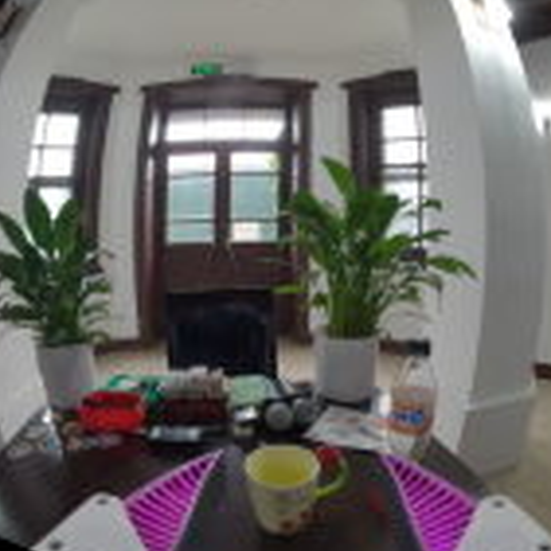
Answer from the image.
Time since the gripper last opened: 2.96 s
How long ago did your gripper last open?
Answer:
2.96 s ago
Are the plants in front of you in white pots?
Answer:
Yes, both plants are in white pots.
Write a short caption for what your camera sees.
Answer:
A mug sits on a cluttered dark table between two potted plants, facing wooden double doors.
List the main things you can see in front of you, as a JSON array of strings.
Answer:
["mug", "plastic bottle", "two potted plants", "red container", "dark table", "black chair", "double doors", "windows", "green sign"]
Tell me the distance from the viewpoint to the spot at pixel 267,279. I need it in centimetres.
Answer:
411
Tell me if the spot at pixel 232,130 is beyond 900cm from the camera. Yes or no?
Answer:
No.
